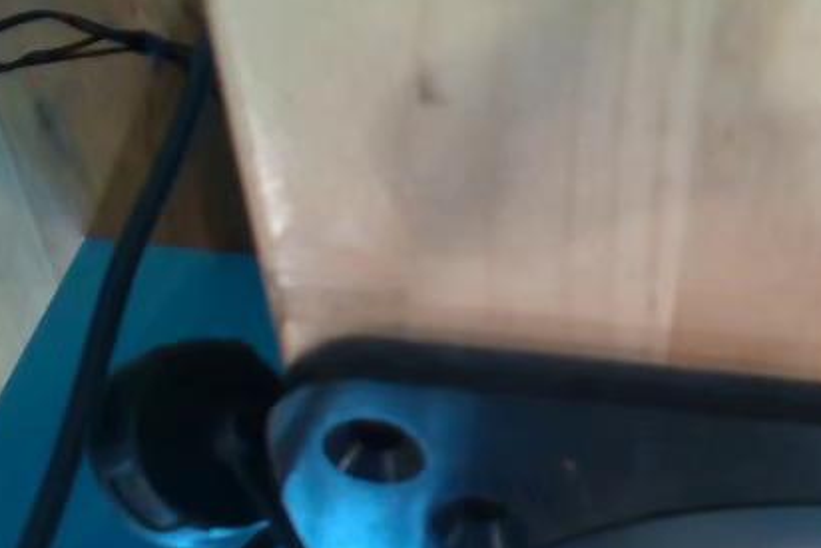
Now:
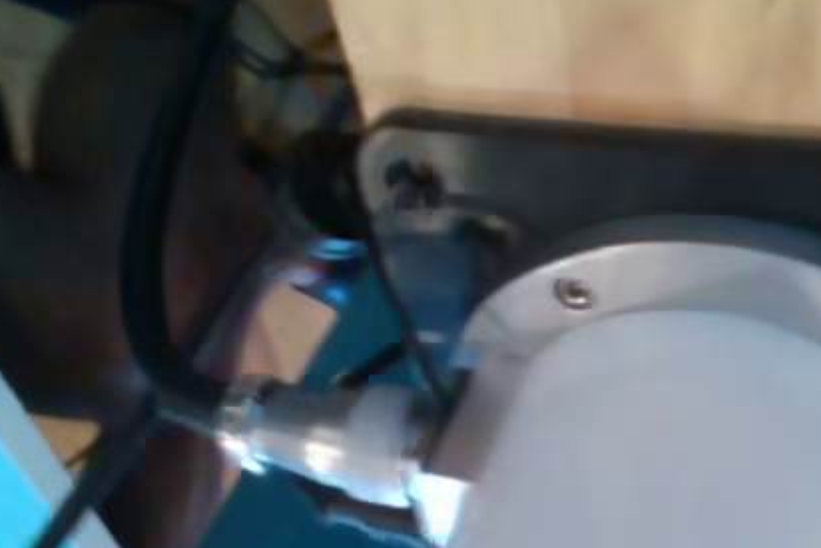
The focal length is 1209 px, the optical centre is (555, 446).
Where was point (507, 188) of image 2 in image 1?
[536, 461]
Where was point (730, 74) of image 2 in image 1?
out of view
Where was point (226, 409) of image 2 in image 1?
out of view
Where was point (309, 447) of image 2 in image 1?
out of view
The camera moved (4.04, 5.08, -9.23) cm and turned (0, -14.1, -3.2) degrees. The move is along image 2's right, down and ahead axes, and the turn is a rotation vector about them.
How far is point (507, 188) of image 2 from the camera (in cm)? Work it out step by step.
Same point in image 1: (536, 461)
Lens distortion: small
With the camera's turn undone = (536, 461) rotated by (0, 14.1, 3.2) degrees = (838, 469)
Disparity in x = 838 - 507 = 331 px
Pixels from centre = 838 - 555 = 283 px
Depth = (focal length * move right - pixels from centre * move ahead) / disparity = (1209 * 4.04 - 283 * (-9.23)) / 331 = (4884.36 - (-2612.09)) / 331 = 7496.45 / 331 = 22.6 cm
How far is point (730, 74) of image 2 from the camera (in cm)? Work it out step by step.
Same point in image 1: out of view, so can't triangulate
Estimated depth ~ 19.9 cm
